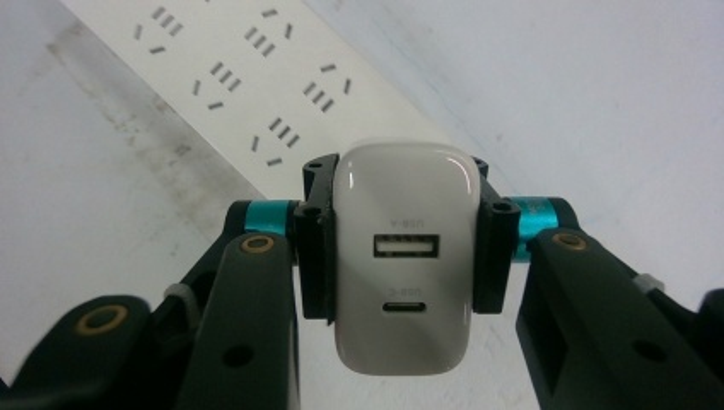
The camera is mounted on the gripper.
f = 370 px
From the gripper camera's point of view, where exactly is the power strip? Please answer with x, y, z in mm using the axes x right, y down, z forward. Answer: [-56, -71, 188]
How is the white charger positioned relative to the camera? Give its x, y, z in mm, where the axes are x right, y down, z forward. Answer: [11, -3, 92]
